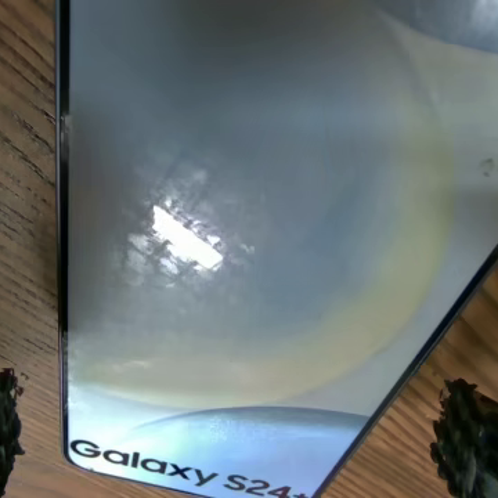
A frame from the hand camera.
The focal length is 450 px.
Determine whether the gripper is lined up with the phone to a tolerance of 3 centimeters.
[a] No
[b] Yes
[a]
